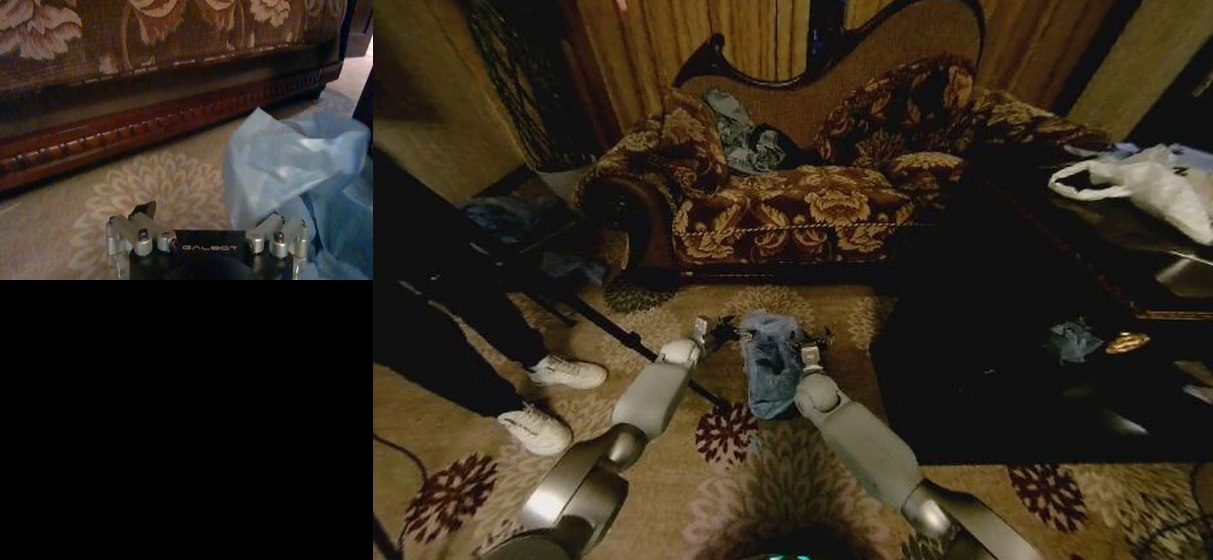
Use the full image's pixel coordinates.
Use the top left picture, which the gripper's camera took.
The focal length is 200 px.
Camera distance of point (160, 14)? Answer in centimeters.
42.3 cm

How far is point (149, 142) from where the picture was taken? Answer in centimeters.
61.7 cm

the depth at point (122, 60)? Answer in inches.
16.2 in

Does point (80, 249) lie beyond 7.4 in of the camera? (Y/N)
Y

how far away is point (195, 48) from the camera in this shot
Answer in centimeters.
48.6 cm

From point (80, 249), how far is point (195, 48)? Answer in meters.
0.434 m

